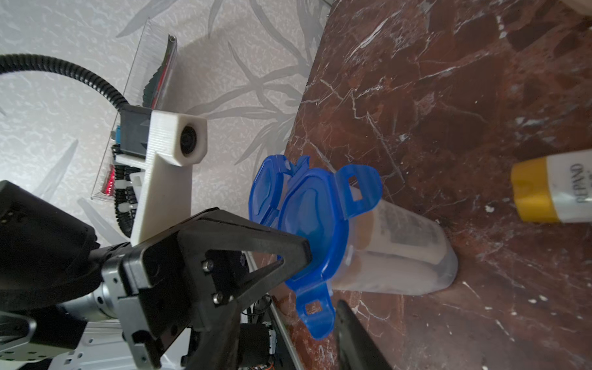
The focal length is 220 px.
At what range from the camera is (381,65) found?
14.33 inches

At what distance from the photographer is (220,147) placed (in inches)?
24.33

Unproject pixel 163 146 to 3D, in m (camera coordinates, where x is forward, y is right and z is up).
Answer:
(0.132, -0.082, 0.022)

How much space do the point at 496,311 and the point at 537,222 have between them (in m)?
0.069

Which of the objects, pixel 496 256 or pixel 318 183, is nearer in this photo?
pixel 318 183

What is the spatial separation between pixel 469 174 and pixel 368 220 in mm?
129

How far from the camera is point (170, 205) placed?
148 mm

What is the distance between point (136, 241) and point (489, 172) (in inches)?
11.09

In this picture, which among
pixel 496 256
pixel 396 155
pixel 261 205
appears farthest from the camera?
pixel 396 155

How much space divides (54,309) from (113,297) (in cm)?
10.9

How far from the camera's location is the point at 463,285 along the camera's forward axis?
0.199m

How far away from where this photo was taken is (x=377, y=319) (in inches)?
10.18

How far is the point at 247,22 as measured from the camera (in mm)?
578

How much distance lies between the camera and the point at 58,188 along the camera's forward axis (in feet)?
1.596

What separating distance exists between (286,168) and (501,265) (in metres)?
0.198

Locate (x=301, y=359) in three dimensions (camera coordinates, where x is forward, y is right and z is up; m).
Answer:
(0.351, 0.008, -0.256)

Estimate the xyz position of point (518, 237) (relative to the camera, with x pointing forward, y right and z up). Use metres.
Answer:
(0.178, 0.170, -0.037)

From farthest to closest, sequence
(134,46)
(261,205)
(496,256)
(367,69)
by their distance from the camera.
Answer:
1. (134,46)
2. (367,69)
3. (261,205)
4. (496,256)

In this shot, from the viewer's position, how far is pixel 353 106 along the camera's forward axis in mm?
402

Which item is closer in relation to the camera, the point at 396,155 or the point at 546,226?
the point at 546,226

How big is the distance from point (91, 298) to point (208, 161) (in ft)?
1.602

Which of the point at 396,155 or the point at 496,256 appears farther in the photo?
the point at 396,155

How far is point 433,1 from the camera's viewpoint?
30.6 cm
